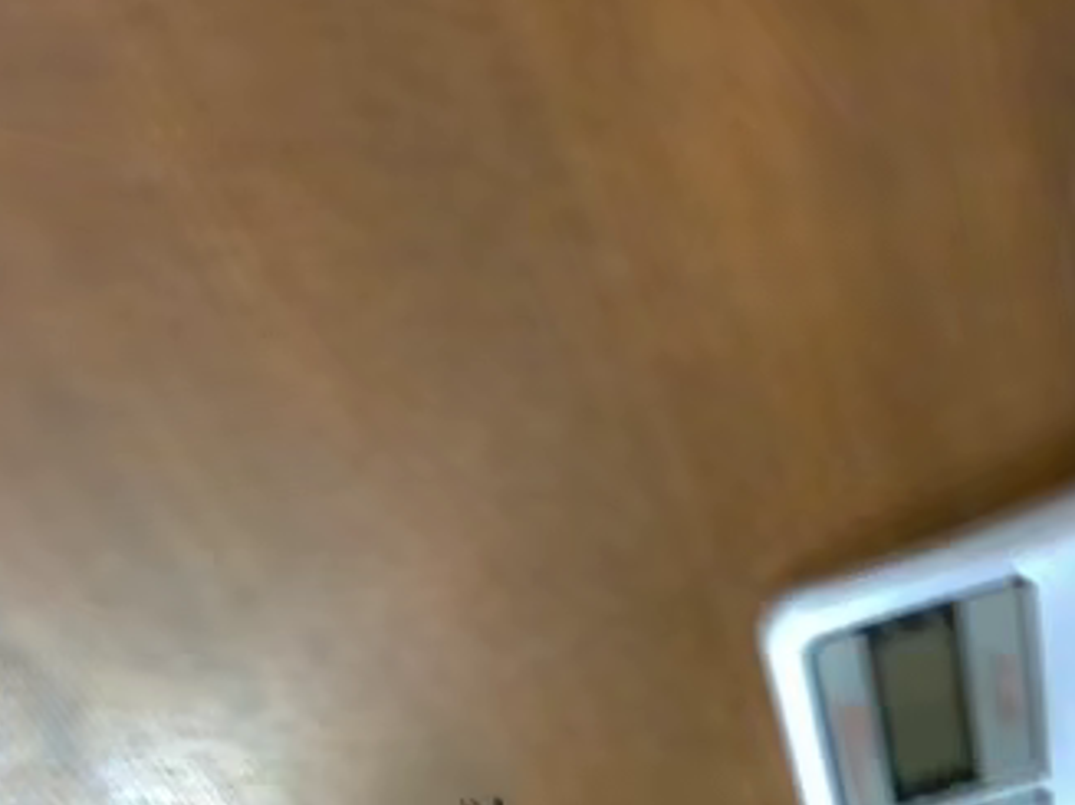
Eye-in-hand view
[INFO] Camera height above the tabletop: 211 millimetres
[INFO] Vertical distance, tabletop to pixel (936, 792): 18 millimetres
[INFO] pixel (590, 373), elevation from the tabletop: 0 millimetres
